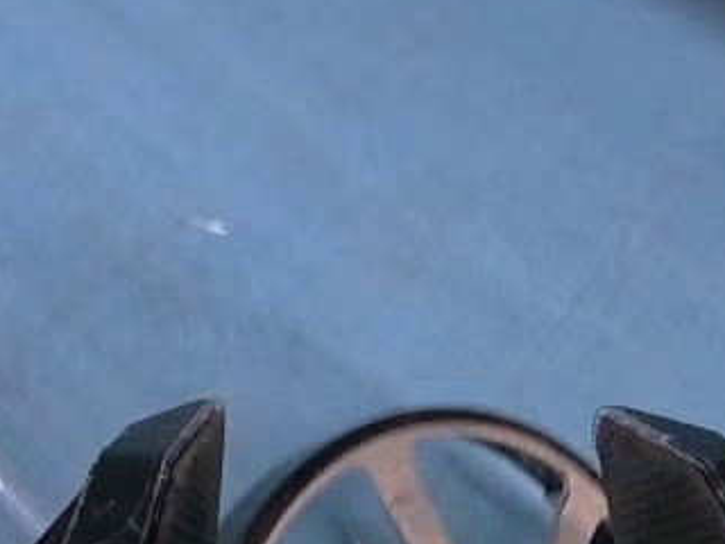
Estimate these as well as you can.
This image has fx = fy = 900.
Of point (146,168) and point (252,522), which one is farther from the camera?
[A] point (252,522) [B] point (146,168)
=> B
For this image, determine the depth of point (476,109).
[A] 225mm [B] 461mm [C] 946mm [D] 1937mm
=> A
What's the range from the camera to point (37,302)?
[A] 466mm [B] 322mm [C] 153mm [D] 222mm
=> C
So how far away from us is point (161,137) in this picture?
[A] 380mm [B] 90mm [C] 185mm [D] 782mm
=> C
